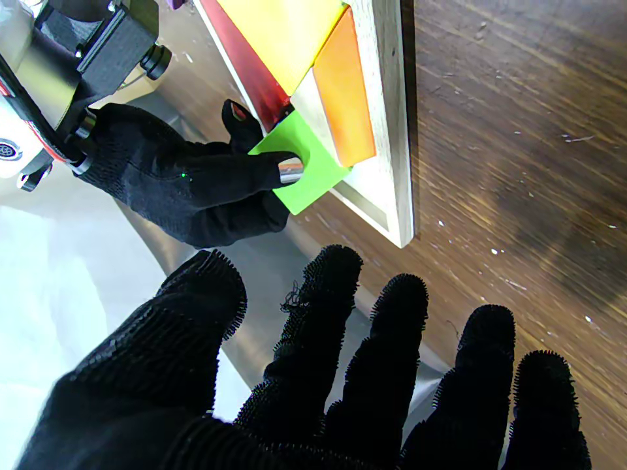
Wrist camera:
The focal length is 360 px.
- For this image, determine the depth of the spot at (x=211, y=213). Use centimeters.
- Its depth is about 24.3 centimeters.
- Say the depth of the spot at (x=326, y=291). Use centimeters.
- Looks like 11.1 centimeters.
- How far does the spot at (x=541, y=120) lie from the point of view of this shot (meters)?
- That's 0.099 meters.
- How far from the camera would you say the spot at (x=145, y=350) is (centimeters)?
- The camera is 6.8 centimeters from the spot at (x=145, y=350).
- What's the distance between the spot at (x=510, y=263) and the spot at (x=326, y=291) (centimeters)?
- About 10.3 centimeters apart.
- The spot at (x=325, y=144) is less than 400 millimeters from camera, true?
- Yep.
